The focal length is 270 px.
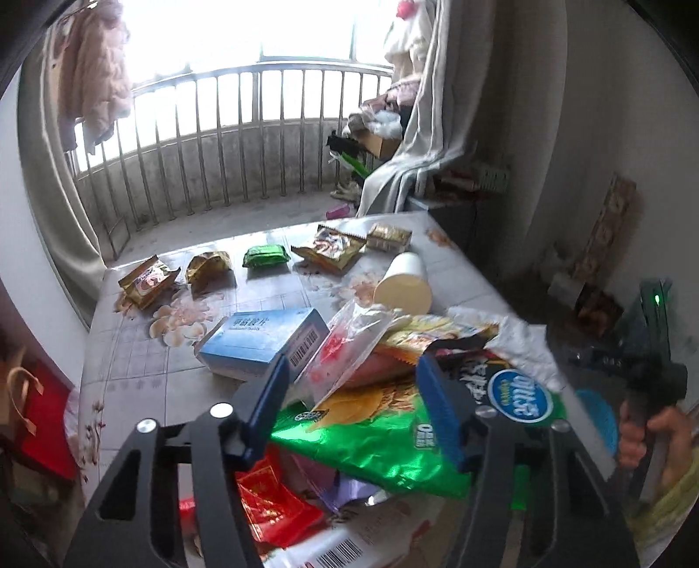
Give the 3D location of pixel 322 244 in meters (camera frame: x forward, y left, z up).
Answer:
(0.439, 0.044, 0.081)

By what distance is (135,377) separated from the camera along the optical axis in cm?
24.5

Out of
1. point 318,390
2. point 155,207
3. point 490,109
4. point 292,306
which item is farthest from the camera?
point 155,207

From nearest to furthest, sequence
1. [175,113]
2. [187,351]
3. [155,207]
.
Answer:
[187,351], [175,113], [155,207]

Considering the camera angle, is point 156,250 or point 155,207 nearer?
point 156,250

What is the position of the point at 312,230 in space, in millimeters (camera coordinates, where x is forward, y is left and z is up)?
(528, 74, 127)

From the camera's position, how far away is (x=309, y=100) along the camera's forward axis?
5.149 ft

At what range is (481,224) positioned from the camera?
106.2 centimetres

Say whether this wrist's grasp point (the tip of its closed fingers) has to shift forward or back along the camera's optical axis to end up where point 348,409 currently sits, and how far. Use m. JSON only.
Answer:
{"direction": "forward", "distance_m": 0.045}

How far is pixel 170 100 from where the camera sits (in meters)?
1.128

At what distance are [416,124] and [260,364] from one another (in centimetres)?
121.4

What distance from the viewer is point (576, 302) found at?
104.9 centimetres

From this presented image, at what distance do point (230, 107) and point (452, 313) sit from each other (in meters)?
1.908

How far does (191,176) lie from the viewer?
157.7cm

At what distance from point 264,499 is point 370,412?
0.362 feet

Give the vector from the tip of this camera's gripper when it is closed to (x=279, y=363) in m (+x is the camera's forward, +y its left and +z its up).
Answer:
(-0.027, 0.028, 0.007)

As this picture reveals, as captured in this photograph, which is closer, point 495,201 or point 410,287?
point 410,287

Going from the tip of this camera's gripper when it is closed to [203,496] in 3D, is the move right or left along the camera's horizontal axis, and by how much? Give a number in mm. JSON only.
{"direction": "left", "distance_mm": 32}

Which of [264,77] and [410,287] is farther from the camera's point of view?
[264,77]

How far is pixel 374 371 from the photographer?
0.205m

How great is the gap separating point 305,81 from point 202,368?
1.997 metres

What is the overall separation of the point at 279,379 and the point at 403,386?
0.124m

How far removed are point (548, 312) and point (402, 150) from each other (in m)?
1.075

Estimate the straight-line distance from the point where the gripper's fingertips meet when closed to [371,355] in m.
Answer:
0.085

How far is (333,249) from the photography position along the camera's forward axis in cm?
43.5

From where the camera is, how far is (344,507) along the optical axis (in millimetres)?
138

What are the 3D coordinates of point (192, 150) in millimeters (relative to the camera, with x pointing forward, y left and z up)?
(1458, 1099, 1013)
